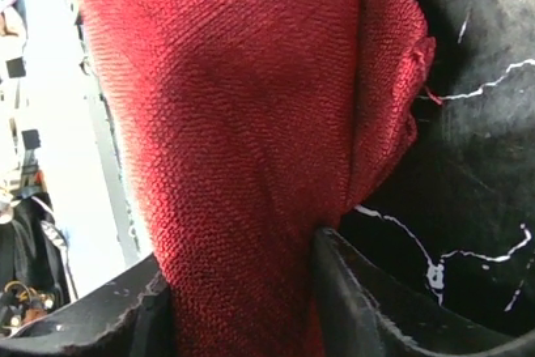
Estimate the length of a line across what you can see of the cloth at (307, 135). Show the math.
Physical size ≈ 5.8 cm
Edge pixels: (130, 176), (408, 112)
Size in the image = √((408 - 130)² + (176 - 112)²) = 285 px
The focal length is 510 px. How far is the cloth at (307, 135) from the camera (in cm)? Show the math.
Distance = focal length × physical size / size in the image = 510 × 5.8 / 285 = 10.4 cm
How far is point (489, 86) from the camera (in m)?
0.095
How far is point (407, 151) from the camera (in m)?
0.116
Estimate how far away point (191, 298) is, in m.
0.105
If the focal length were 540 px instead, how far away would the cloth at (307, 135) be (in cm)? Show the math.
Distance = focal length × physical size / size in the image = 540 × 5.8 / 285 = 11.0 cm
